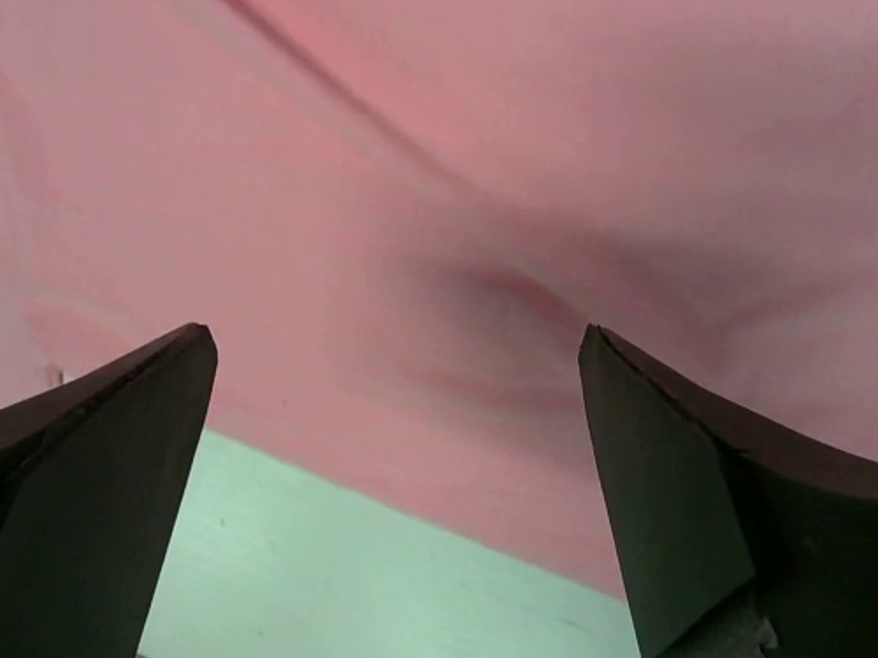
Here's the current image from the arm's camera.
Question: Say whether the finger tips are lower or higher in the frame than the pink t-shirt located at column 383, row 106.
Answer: lower

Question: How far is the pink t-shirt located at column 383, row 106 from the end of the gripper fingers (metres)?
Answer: 0.106 metres

